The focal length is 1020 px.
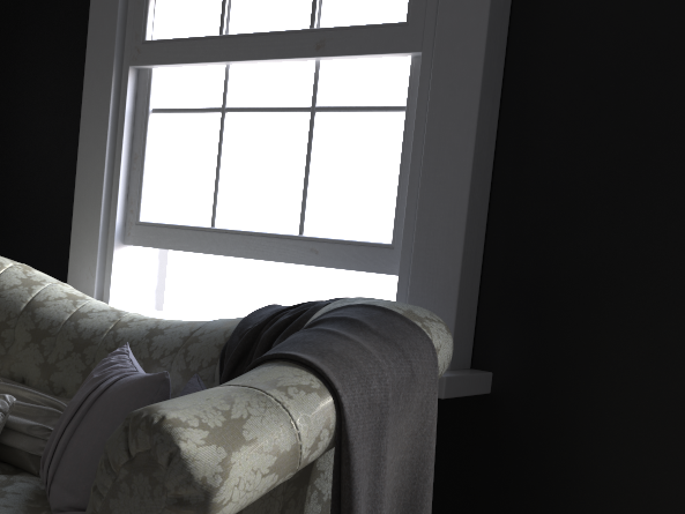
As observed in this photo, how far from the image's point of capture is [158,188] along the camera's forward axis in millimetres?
4108

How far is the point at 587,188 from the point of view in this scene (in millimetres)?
3119

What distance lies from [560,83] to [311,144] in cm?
91

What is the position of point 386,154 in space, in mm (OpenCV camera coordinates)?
(144, -344, 3492)

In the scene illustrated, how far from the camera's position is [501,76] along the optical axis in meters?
3.28

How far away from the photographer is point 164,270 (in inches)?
180

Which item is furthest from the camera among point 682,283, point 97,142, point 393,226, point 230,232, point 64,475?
point 97,142

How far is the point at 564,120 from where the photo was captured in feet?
10.4

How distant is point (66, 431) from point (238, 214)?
1294 millimetres

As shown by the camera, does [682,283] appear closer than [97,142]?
Yes

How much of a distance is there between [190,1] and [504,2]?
1.32m

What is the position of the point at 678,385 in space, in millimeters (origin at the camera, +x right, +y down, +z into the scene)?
(934, 360, 2936)

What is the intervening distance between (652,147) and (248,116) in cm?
150

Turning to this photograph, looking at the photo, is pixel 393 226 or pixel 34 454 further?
pixel 393 226

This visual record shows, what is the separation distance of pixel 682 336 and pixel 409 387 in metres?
1.11

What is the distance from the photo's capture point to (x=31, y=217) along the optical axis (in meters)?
4.61

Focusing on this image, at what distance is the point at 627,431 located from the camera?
9.87 feet

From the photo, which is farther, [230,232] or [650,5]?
[230,232]

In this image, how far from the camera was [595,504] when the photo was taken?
120 inches

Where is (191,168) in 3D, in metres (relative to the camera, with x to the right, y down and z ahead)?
(-0.59, -0.35, 4.01)

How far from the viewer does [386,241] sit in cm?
348

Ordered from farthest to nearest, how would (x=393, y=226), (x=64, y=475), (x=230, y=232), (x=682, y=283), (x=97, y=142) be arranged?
(x=97, y=142) → (x=230, y=232) → (x=393, y=226) → (x=682, y=283) → (x=64, y=475)

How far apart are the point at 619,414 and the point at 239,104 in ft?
5.87
